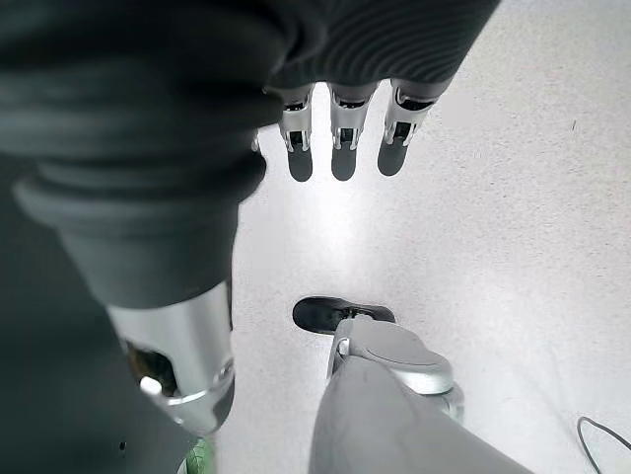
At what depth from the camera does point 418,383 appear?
268 mm

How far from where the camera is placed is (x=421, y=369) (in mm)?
277

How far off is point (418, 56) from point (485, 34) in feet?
2.025

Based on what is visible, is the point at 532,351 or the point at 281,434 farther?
the point at 281,434

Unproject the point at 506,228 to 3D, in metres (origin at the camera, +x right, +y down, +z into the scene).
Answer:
(0.346, -0.039, 0.526)

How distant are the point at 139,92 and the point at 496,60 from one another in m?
0.667

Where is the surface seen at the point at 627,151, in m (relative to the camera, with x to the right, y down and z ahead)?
(0.525, -0.161, 0.492)

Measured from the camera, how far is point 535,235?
1.703 feet

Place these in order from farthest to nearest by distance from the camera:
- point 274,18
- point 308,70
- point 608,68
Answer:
point 608,68 → point 308,70 → point 274,18

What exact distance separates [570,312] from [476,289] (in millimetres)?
148

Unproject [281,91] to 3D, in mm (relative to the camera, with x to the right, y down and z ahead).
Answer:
(-7, -63, 122)

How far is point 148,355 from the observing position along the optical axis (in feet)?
0.249

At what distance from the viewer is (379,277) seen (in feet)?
1.839

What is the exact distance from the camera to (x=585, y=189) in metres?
0.505

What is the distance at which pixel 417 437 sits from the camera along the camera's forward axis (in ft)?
0.512

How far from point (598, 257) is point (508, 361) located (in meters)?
0.223

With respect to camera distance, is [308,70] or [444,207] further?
[444,207]

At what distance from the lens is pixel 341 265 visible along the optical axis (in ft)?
1.872

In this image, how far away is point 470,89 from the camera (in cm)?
53.2

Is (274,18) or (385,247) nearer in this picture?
(274,18)

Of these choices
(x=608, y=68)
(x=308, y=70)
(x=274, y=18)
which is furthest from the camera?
(x=608, y=68)

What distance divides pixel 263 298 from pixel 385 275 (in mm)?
231

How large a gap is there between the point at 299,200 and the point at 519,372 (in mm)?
480
